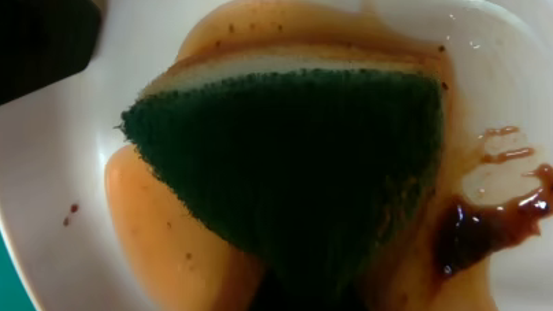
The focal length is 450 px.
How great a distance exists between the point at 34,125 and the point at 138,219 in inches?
1.25

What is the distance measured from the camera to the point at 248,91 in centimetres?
7.3

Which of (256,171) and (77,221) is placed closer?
(256,171)

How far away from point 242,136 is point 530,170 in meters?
0.06

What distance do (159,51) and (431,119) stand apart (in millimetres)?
61

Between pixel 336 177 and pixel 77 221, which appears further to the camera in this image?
pixel 77 221

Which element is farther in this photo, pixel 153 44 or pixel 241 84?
pixel 153 44

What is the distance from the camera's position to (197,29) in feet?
0.31

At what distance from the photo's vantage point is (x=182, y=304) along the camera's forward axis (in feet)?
0.36

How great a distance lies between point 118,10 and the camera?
0.329 ft

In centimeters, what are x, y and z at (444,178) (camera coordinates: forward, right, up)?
(9.0, 3.5, -0.5)

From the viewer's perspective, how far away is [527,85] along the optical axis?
8.3 centimetres

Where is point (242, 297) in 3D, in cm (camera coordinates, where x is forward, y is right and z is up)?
(10.3, -0.7, -3.2)

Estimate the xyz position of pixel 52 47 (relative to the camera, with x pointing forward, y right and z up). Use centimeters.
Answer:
(8.8, -4.4, 2.1)

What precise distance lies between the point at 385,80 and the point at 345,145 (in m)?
0.01

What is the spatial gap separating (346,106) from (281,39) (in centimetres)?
2.6

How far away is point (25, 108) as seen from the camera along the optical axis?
0.10 m

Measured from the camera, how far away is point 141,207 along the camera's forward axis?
107 mm

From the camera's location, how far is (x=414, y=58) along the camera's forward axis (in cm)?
8.5

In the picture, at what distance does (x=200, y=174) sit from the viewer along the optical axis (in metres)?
0.07
